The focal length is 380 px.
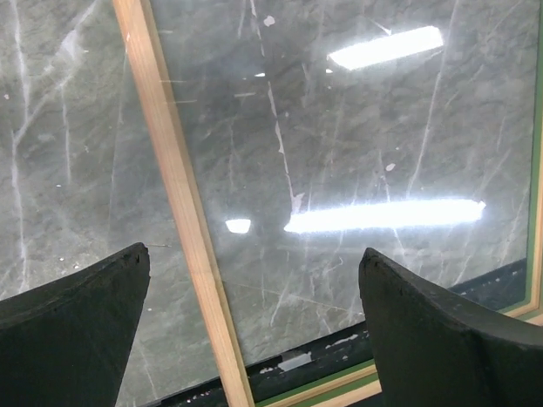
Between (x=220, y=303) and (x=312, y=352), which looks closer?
(x=220, y=303)

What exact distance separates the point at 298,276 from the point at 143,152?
15.2 cm

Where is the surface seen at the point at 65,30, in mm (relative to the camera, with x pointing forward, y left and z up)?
(215, 118, 99)

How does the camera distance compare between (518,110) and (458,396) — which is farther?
(518,110)

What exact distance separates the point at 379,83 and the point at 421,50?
41 millimetres

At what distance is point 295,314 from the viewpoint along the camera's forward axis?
0.315 meters

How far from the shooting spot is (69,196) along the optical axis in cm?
24.0

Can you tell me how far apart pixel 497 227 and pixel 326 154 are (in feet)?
0.635

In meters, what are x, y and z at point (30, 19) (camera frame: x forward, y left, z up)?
(0.209, 0.135, 0.103)

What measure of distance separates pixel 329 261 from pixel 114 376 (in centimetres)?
21.7

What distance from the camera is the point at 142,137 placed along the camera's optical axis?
0.796 feet

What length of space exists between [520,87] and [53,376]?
1.225ft

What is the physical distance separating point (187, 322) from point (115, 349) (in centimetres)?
18.1

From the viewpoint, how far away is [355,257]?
315 mm

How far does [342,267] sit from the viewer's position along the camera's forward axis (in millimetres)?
314

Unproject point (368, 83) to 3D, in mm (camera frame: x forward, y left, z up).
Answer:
(276, -71, 88)

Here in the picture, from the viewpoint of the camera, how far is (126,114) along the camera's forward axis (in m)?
0.236

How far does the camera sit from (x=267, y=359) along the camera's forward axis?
0.319 meters

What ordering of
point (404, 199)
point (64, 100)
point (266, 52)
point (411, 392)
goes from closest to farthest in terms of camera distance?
point (411, 392) → point (64, 100) → point (266, 52) → point (404, 199)

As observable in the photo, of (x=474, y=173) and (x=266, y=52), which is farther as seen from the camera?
(x=474, y=173)

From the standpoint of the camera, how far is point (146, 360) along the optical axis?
0.944 ft

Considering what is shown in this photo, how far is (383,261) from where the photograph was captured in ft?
0.403

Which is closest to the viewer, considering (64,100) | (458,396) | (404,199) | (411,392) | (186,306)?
(458,396)
